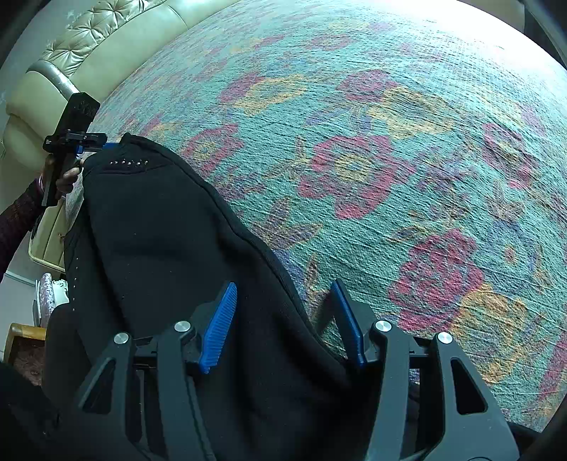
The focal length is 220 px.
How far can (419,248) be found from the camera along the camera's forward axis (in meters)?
0.110

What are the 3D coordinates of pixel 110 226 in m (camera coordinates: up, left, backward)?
(0.004, 0.180, -0.175)

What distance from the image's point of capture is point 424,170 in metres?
0.125

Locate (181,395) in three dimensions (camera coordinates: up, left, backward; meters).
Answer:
(-0.047, 0.028, -0.043)

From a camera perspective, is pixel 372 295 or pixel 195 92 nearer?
pixel 372 295

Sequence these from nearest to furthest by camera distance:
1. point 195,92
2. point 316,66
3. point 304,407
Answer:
point 304,407 < point 316,66 < point 195,92

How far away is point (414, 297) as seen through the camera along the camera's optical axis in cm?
10.1

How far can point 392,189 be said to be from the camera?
128 mm

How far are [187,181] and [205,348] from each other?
15.1cm

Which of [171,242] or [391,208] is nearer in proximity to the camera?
[391,208]

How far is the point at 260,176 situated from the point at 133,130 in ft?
1.276

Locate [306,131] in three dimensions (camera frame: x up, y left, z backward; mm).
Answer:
(83, -20, -171)

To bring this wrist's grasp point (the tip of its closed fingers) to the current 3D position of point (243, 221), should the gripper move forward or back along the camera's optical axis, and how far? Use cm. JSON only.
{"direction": "forward", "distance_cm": 2.7}

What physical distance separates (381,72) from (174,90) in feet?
1.310

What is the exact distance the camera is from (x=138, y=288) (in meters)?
0.141

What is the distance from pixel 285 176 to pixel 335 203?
0.146 ft

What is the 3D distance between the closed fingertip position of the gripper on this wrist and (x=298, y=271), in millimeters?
14

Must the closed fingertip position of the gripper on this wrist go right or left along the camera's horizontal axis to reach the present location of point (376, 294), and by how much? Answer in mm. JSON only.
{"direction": "right", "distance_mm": 51}

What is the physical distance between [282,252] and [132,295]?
127 mm

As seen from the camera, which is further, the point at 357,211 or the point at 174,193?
the point at 174,193

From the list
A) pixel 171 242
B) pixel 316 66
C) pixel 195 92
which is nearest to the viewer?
pixel 171 242

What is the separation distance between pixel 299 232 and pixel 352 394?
10.4 centimetres

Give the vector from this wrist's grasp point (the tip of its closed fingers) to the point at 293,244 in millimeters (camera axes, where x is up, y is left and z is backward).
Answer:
(27, -6, -9)

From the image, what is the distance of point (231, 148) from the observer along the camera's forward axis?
0.194 meters

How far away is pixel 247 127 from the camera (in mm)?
198

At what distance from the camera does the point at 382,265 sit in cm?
11.4

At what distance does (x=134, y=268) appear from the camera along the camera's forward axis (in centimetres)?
15.0
